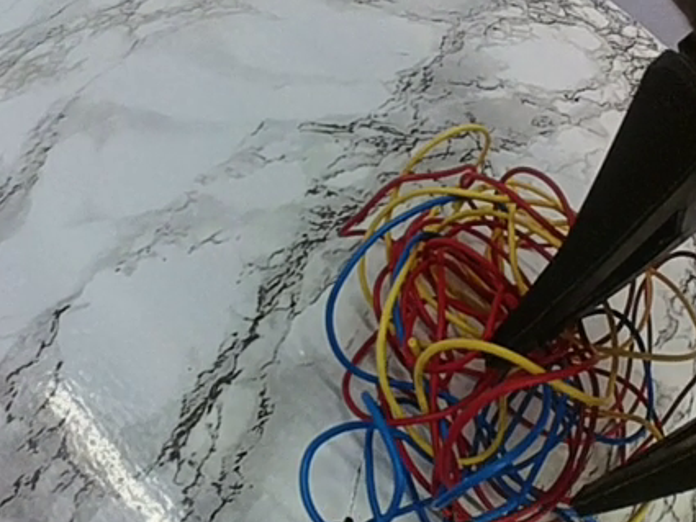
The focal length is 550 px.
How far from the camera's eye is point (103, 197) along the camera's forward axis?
0.17 metres

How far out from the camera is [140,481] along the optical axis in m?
0.13

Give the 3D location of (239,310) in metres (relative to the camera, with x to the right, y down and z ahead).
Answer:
(-0.031, 0.014, 0.159)

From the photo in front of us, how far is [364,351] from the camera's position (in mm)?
162

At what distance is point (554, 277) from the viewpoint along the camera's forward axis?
0.11 meters

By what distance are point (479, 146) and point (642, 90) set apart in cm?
13.3

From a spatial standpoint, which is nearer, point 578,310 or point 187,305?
point 578,310

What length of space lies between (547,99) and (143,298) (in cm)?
20.8

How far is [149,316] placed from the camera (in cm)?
15.0

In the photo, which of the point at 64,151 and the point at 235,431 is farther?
the point at 64,151

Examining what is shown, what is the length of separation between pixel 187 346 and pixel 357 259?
0.185 ft

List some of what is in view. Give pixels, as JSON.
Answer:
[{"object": "cables", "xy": [485, 365]}]

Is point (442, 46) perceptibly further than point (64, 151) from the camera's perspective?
Yes

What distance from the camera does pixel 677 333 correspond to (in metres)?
0.20

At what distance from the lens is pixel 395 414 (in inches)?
5.63

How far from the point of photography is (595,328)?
0.18 metres

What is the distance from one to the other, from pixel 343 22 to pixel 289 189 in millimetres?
105

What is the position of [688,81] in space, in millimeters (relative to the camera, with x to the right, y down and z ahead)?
(60, -32, 81)
